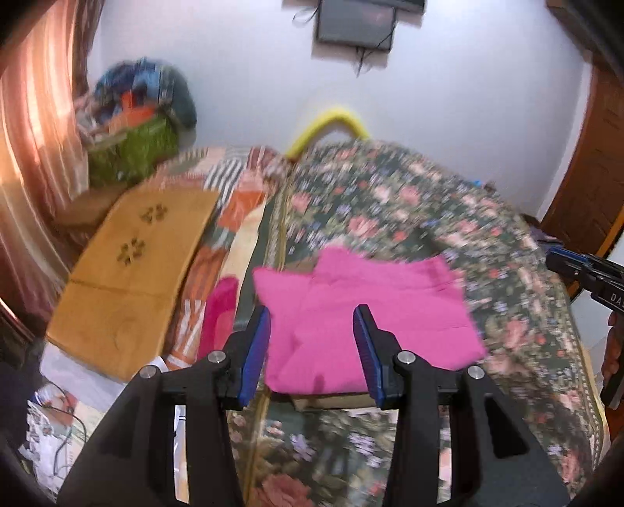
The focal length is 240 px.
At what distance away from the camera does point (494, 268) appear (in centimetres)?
32.7

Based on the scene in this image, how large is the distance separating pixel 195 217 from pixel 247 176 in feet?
1.009

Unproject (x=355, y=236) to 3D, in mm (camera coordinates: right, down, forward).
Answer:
(78, -27, 441)

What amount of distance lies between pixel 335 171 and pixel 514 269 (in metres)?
0.460

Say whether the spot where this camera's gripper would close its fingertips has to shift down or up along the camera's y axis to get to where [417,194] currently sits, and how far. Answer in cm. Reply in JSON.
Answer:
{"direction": "up", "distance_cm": 16.9}

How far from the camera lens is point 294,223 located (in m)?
0.482

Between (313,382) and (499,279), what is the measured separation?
34.8 cm

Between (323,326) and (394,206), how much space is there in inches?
14.69

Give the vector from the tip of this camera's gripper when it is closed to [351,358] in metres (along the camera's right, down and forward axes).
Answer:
(0.036, 0.065, 0.075)

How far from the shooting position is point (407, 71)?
998mm

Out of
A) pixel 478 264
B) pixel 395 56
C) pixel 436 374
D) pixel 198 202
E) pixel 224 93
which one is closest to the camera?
pixel 436 374

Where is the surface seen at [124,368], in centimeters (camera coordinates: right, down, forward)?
(-29.1, 18.1, 24.9)

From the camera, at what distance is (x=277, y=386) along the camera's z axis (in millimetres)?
181

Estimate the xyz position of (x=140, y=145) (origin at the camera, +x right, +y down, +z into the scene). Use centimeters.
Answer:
(-88.4, -54.0, 89.7)

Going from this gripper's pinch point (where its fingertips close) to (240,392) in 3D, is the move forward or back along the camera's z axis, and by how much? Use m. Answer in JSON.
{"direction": "back", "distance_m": 0.068}

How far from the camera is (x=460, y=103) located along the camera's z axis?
107.8cm

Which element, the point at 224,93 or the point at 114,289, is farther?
the point at 224,93

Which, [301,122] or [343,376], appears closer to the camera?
[343,376]

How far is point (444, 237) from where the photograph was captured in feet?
1.394

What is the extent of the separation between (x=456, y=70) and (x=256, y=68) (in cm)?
118.1

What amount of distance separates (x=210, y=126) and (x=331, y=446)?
1583 millimetres

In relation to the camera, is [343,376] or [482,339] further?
[482,339]

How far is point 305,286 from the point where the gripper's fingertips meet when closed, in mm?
141

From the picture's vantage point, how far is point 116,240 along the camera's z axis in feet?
1.406

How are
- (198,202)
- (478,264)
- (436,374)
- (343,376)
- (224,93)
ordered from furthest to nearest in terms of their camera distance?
(224,93) → (198,202) → (478,264) → (343,376) → (436,374)

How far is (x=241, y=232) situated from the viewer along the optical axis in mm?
511

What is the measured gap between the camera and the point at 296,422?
187 millimetres
